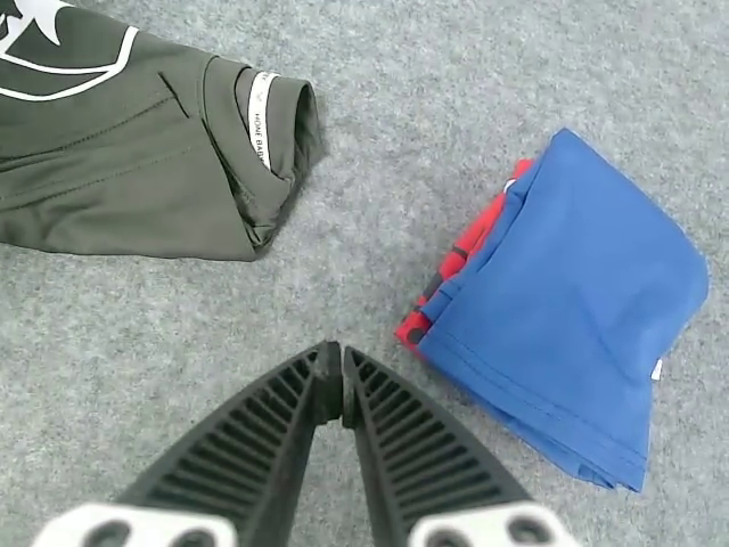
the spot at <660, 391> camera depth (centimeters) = 35.9
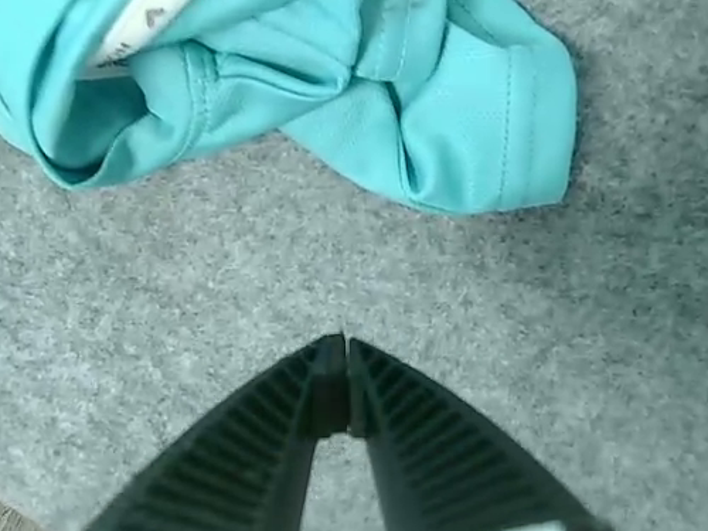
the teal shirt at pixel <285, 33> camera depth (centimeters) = 15.9
